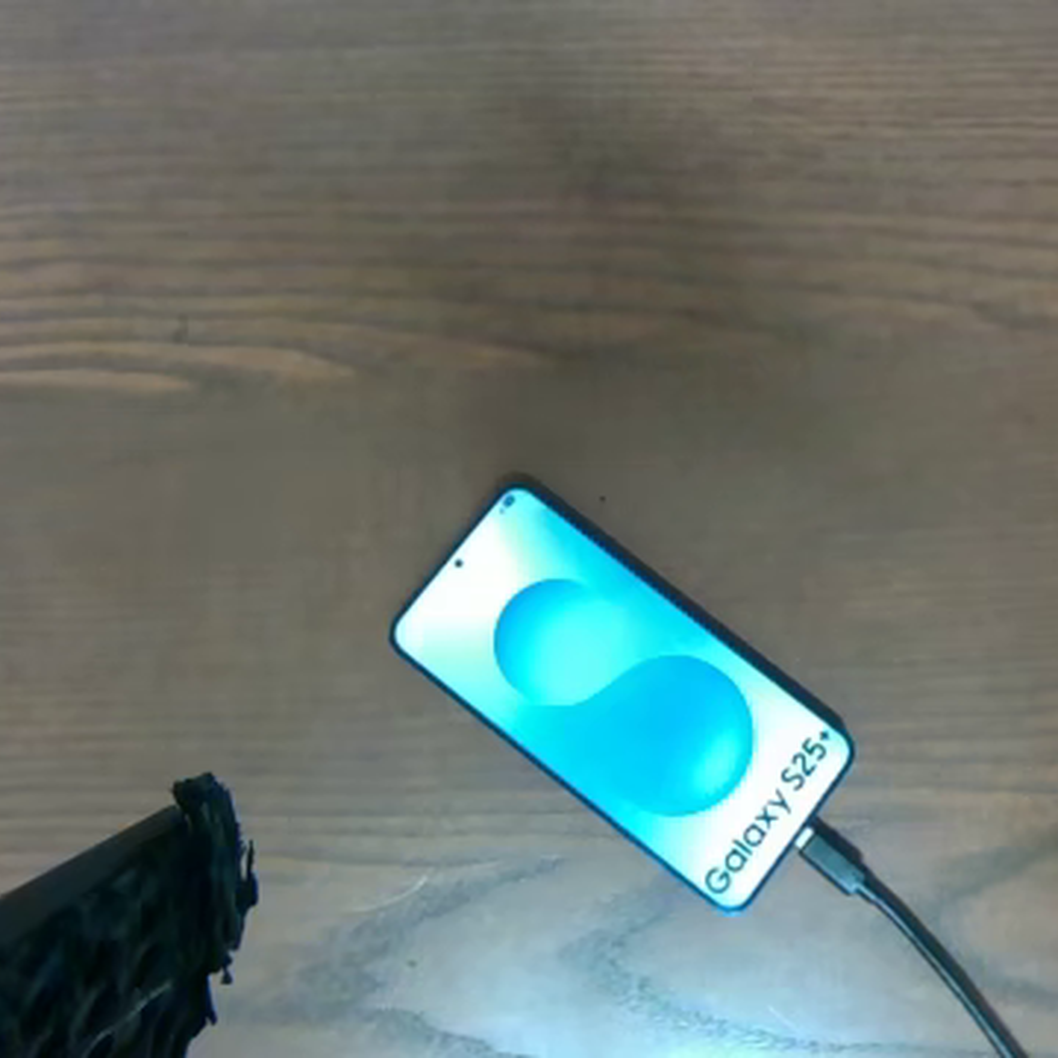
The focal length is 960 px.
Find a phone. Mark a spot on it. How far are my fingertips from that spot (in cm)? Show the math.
Where the fingertips would meet: at (656, 867), depth ~ 9.5 cm
Phone: at (603, 674), depth ~ 33.4 cm
Forward = object depth - fingertip depth = 33.4 - 9.5 = 23.9 cm
Right of the fingertips ~ -2.1 cm
Down from the fingertips ~ 1.7 cm
Distance = sqrt(forward**2 + right**2 + down**2) = sqrt(23.9**2 + (-2.1)**2 + 1.7**2) = 24.1 cm
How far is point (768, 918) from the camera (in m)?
0.33
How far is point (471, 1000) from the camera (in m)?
0.32
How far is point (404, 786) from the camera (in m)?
0.33
